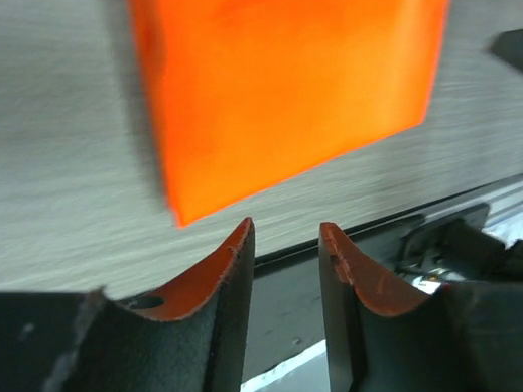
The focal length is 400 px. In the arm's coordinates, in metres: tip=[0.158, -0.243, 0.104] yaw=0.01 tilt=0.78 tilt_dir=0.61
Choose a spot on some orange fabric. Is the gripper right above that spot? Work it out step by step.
Orange fabric: pixel (289, 50)
Going straight down, the gripper lands at: (182, 156)
Offset right in the image ≈ 0.070 m
Offset up in the image ≈ 0.048 m
Image right, in the arm's axes = (cos(yaw), sin(yaw)) = (cos(0.01), sin(0.01)) = (1.000, 0.010)
Image up, in the arm's axes = (-sin(yaw), cos(yaw)) = (-0.010, 1.000)
Move = offset right × image right + offset up × image up = 0.070 × (1.000, 0.010) + 0.048 × (-0.010, 1.000) = (0.070, 0.049) m
New position = tip + move = (0.158, -0.243) + (0.070, 0.049) = (0.228, -0.194) m
Distance to move = √(0.070² + 0.049²) = 0.085 m
Lined up (within 0.02 m)? 0.085 ≥ 0.02, so no
